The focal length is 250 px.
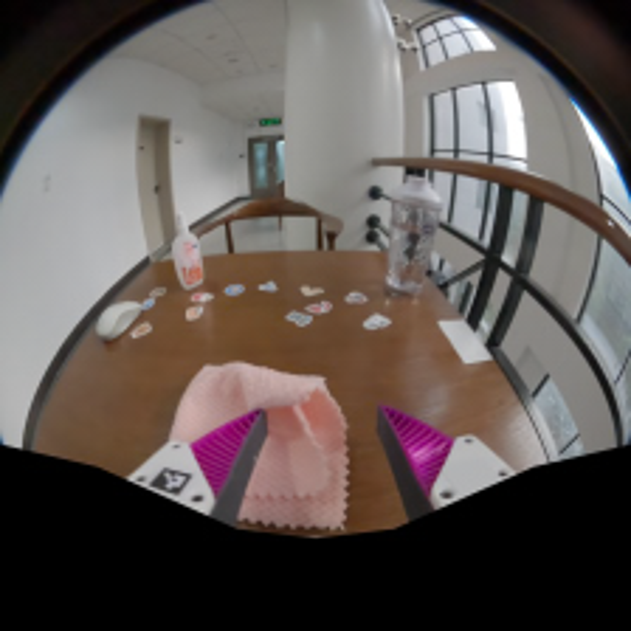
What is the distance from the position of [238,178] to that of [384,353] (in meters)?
7.431

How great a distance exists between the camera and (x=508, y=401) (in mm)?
218

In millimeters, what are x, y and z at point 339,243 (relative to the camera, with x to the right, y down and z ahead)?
(150, -456, 1531)

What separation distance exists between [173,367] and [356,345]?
0.784 ft

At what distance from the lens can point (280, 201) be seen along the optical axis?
1.092 meters

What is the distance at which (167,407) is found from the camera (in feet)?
0.724

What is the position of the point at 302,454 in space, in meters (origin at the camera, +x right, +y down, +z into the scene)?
(-0.010, 0.110, 0.171)

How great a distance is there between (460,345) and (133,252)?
3183mm

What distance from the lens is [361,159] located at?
1215mm

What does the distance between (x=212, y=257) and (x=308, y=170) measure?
1.086 m

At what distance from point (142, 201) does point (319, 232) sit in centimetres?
295.5

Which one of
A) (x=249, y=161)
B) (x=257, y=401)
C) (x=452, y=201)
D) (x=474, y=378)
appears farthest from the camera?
(x=249, y=161)

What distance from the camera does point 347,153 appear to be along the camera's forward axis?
1.205m

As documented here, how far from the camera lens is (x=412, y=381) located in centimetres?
26.0

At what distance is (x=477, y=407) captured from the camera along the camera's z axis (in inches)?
8.68

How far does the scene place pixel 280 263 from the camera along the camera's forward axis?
54.1 centimetres

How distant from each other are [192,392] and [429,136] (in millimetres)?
6739

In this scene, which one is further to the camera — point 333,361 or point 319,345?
point 319,345

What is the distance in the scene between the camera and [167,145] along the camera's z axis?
2429mm

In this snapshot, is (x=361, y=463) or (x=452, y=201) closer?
(x=361, y=463)

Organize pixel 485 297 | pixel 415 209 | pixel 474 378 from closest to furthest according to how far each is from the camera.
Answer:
pixel 474 378
pixel 415 209
pixel 485 297

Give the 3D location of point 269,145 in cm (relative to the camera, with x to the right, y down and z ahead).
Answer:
(-133.1, -481.1, 567.6)

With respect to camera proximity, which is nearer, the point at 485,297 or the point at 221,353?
the point at 221,353
